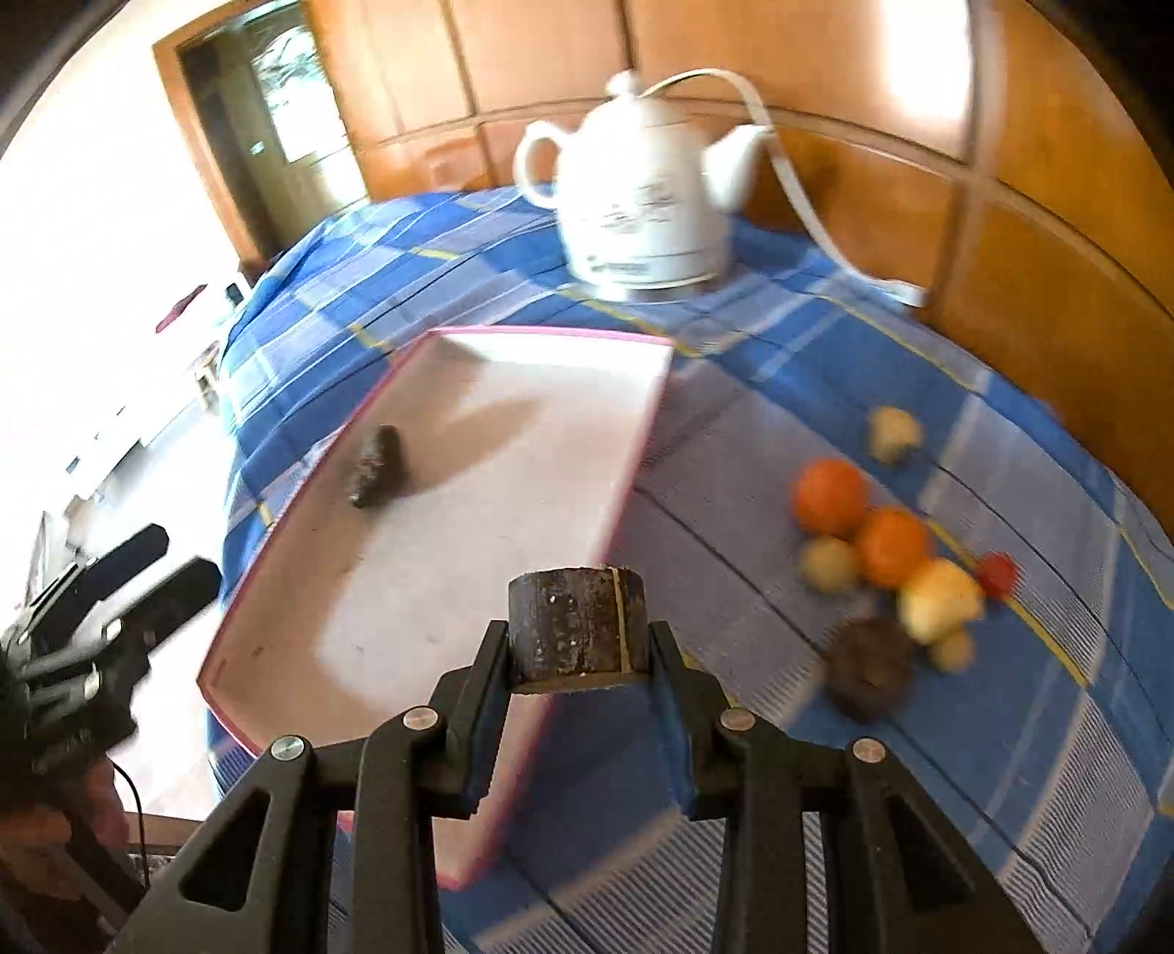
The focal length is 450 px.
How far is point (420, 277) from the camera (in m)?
0.464
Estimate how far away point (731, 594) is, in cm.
19.5
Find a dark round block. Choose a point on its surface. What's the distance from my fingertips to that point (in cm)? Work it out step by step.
Where the fingertips would meet: pixel (581, 636), depth ≈ 12.9 cm
Dark round block: pixel (577, 618), depth ≈ 10.3 cm
Ahead = object depth - fingertip depth = 10.3 - 12.9 = -2.6 cm
Right of the fingertips ≈ -0.1 cm
Down from the fingertips ≈ -1.2 cm
Distance = √(ahead² + right² + down²) = √((-2.6)² + (-0.1)² + (-1.2)²) = 2.9 cm
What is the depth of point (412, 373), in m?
0.306
